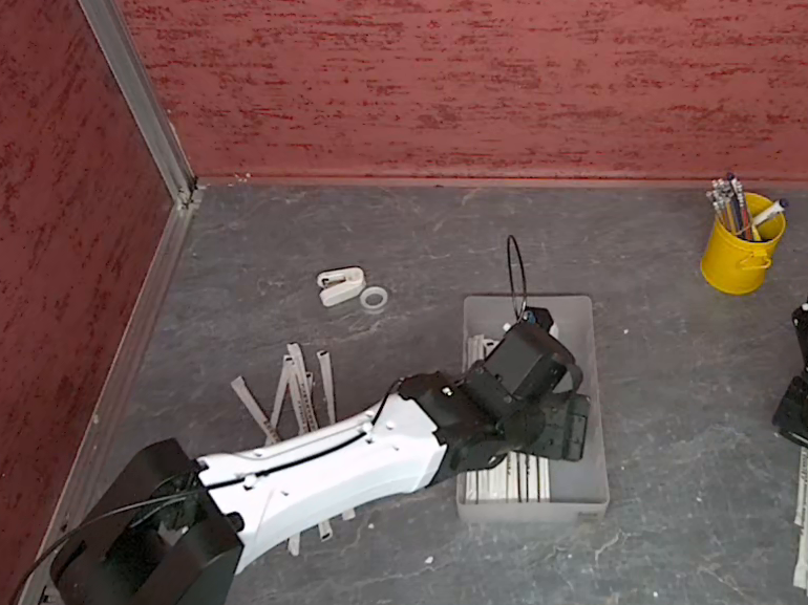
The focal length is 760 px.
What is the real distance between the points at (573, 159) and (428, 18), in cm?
34.0
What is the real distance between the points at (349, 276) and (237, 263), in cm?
18.4
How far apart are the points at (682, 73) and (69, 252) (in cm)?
86.7
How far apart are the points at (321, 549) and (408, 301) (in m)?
0.358
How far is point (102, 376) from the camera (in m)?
1.054
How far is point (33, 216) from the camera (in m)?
0.883
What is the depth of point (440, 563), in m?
0.858
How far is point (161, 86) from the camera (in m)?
1.123
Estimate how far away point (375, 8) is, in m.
1.020
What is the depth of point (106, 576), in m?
0.457
